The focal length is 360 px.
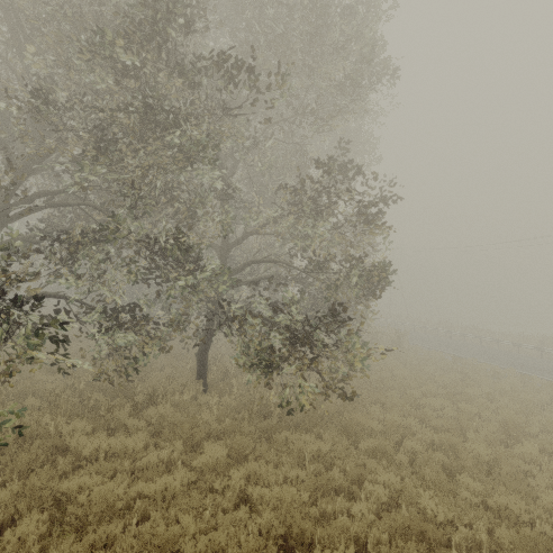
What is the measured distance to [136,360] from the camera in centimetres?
1068

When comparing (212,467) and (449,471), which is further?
(449,471)

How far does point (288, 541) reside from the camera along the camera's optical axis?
19.6 feet

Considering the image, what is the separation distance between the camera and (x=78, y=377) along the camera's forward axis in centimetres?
1241

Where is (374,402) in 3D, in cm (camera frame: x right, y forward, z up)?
(355, 1321, -444)

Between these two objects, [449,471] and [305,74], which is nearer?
[449,471]

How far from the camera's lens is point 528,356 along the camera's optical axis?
1087 inches

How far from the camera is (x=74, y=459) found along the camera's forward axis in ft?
25.7

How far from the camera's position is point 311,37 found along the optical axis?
10452 mm

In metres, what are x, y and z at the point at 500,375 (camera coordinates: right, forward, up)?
(12.13, 19.53, -5.26)

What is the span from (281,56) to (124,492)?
11660mm

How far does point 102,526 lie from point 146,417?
15.8 ft

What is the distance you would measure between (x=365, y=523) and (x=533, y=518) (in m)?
3.32

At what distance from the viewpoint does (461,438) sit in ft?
31.1

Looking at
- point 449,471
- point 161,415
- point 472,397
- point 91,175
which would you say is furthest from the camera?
point 472,397

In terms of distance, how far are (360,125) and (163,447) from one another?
19.1 meters

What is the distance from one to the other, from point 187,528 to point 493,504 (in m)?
5.36

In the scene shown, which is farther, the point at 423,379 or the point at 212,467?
the point at 423,379

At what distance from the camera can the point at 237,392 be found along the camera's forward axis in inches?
492

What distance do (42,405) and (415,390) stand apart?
12.5m

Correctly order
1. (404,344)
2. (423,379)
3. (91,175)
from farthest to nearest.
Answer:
(404,344), (423,379), (91,175)

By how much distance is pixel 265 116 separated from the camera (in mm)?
14933
